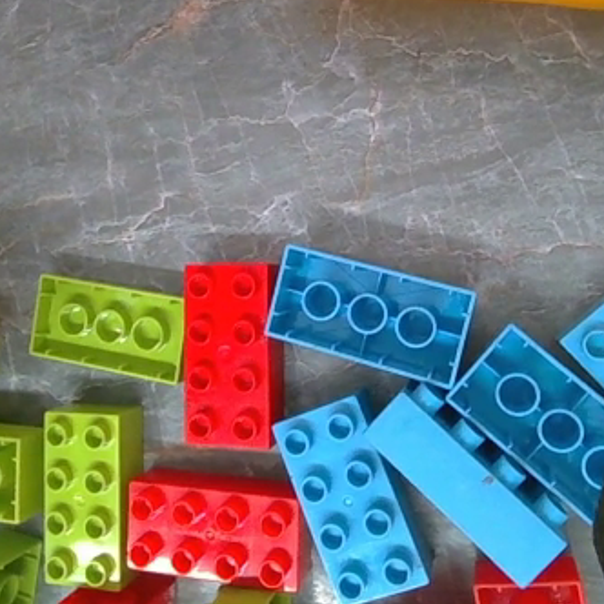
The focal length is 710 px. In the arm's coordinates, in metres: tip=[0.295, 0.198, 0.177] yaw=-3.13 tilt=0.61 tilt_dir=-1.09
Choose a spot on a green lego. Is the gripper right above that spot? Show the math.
Green lego: pixel (95, 326)
Where the gripper would land: (417, 376)
Offset right in the picture ≈ -0.122 m
Offset up in the picture ≈ 0.014 m
Picture right, in the arm's axes = (cos(yaw), sin(yaw)) = (cos(-3.13), sin(-3.13)) = (-1.000, -0.012)
Picture up, in the arm's axes = (-sin(yaw), cos(yaw)) = (0.012, -1.000)
Move = offset right · picture right + offset up · picture up = -0.122 · (-1.000, -0.012) + 0.014 · (0.012, -1.000) = (0.122, -0.013) m
Target = tip + move = (0.295, 0.198) + (0.122, -0.013) = (0.417, 0.185) m
Length of the move = √(0.122² + (-0.013)²) = 0.123 m
Lined up (within 0.02 m)? 0.123 ≥ 0.02, so no
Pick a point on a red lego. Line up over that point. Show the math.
Red lego: pixel (231, 355)
Where the gripper would land: (417, 376)
Offset right in the picture ≈ -0.064 m
Offset up in the picture ≈ 0.005 m
Picture right, in the arm's axes = (cos(yaw), sin(yaw)) = (cos(-3.13), sin(-3.13)) = (-1.000, -0.012)
Picture up, in the arm's axes = (-sin(yaw), cos(yaw)) = (0.012, -1.000)
Move = offset right · picture right + offset up · picture up = -0.064 · (-1.000, -0.012) + 0.005 · (0.012, -1.000) = (0.064, -0.004) m
Target = tip + move = (0.295, 0.198) + (0.064, -0.004) = (0.359, 0.194) m
Length of the move = √(0.064² + (-0.004)²) = 0.064 m
Lined up already (within 0.02 m)? 0.064 ≥ 0.02, so no
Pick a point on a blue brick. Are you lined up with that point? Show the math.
Blue brick: pixel (373, 553)
Where the gripper would land: (417, 376)
Offset right in the picture ≈ -0.016 m
Offset up in the picture ≈ -0.058 m
Picture right, in the arm's axes = (cos(yaw), sin(yaw)) = (cos(-3.13), sin(-3.13)) = (-1.000, -0.012)
Picture up, in the arm's axes = (-sin(yaw), cos(yaw)) = (0.012, -1.000)
Move = offset right · picture right + offset up · picture up = -0.016 · (-1.000, -0.012) + (-0.058) · (0.012, -1.000) = (0.015, 0.058) m
Target = tip + move = (0.295, 0.198) + (0.015, 0.058) = (0.310, 0.256) m
Length of the move = √(0.015² + 0.058²) = 0.060 m
Lined up (within 0.02 m)? 0.060 ≥ 0.02, so no
